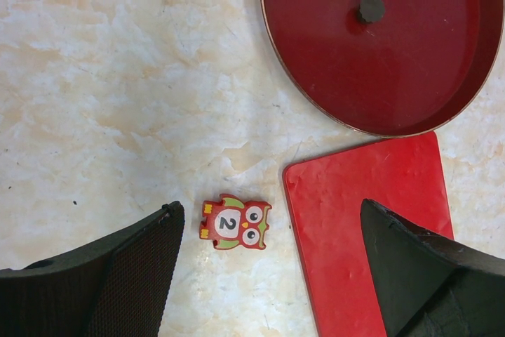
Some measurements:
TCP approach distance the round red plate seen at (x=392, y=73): 9 inches.
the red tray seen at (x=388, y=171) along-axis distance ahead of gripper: 6 inches.
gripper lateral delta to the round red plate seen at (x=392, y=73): Right by 6 inches.
